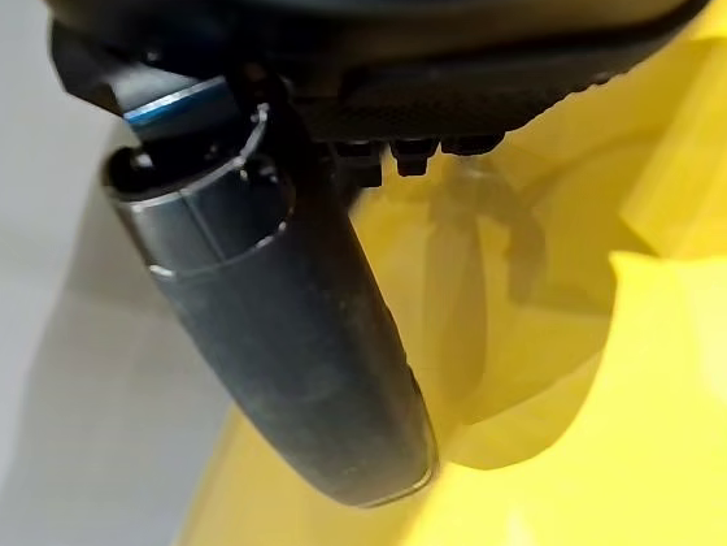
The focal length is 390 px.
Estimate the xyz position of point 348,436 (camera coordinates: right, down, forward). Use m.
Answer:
(-0.003, 0.035, 0.084)

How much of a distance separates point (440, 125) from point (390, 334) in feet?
0.14

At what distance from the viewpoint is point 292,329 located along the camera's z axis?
2.69 inches

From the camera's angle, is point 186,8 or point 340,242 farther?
point 340,242

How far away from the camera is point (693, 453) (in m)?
0.09

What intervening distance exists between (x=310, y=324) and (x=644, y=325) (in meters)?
0.11

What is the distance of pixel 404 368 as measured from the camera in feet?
0.29

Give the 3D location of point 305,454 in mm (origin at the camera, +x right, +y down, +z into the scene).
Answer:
(-12, 40, 85)

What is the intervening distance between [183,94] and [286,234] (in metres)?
0.02

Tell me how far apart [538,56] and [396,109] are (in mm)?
21

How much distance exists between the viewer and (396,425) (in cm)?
9.0

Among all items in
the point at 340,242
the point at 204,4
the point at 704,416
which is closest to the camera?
the point at 204,4

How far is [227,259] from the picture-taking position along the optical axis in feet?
0.20

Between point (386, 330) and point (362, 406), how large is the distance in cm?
1.7

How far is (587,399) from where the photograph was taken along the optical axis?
0.12m

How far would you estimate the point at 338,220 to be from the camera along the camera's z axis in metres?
0.07

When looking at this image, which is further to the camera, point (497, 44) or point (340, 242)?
point (340, 242)

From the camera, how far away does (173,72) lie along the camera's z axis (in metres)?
0.05

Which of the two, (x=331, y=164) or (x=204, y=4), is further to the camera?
(x=331, y=164)

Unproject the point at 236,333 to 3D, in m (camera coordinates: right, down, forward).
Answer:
(-0.022, 0.010, 0.068)

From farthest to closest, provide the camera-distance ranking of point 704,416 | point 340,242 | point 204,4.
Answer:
1. point 704,416
2. point 340,242
3. point 204,4

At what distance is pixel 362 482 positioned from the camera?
0.09m
